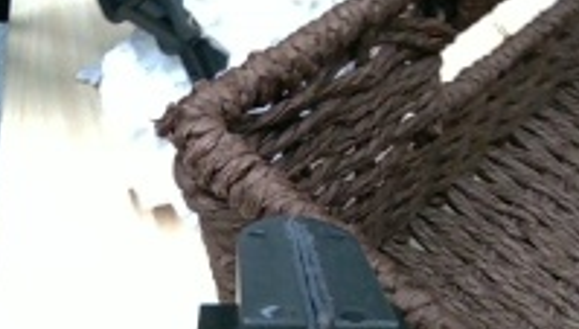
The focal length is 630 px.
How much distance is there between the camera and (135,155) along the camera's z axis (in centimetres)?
23.1

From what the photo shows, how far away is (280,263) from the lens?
91mm

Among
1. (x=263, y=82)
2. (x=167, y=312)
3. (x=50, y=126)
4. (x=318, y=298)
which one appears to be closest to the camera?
(x=318, y=298)

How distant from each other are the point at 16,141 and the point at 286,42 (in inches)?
6.87

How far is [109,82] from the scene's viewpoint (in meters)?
0.239

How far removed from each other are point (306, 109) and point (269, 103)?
0.013m

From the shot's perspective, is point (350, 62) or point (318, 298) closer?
point (318, 298)

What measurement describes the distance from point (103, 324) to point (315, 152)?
104 millimetres

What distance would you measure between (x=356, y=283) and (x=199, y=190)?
0.219 feet

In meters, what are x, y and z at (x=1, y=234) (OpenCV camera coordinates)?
(-0.119, 0.029, 0.250)

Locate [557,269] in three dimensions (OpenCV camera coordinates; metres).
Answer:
(0.095, 0.038, 0.234)

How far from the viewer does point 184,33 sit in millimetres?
209

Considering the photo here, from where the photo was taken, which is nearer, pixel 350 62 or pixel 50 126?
pixel 350 62

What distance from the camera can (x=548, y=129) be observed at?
0.901ft

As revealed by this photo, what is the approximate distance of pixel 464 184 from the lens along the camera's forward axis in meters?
0.257

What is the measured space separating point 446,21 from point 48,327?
6.70 inches

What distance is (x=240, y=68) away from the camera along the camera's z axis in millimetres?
162

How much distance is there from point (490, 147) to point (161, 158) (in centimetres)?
13.2

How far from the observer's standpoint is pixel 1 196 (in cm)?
26.3

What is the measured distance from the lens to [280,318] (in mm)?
77

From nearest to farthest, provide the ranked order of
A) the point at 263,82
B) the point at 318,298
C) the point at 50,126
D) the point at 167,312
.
the point at 318,298 < the point at 263,82 < the point at 167,312 < the point at 50,126

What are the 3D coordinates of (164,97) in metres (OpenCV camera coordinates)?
(-0.045, -0.024, 0.225)

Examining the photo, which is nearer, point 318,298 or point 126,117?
point 318,298
